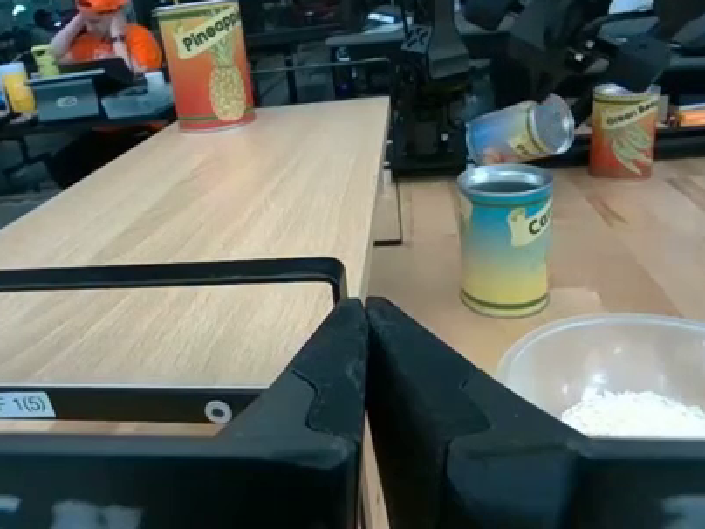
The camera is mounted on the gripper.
grip width for the can at [505, 198] = 6.1 centimetres
length of the can at [505, 198] = 11.4 centimetres
